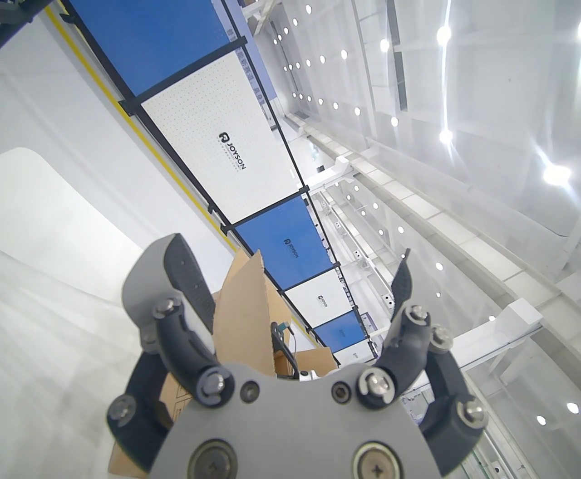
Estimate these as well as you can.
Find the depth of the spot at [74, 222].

Somewhere near 1.2 feet.

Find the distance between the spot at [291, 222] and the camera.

9.1 feet, roughly.

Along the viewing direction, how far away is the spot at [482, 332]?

I'd say 13.9 feet.

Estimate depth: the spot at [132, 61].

I'd say 5.3 feet.

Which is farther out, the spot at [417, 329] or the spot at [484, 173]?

My answer is the spot at [484, 173].

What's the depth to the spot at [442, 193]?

17.2 feet or so.

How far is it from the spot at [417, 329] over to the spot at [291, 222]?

They're about 8.9 feet apart.

